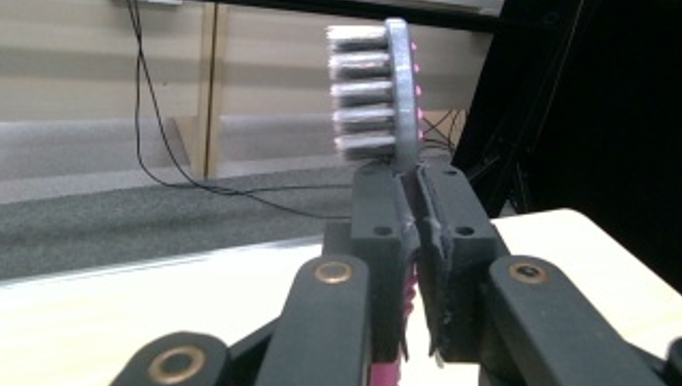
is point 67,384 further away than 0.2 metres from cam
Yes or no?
Yes.
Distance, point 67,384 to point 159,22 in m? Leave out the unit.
1.11
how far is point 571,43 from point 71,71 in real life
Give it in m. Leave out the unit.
1.40
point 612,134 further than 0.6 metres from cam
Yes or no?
Yes.
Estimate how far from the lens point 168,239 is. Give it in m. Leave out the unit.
1.36
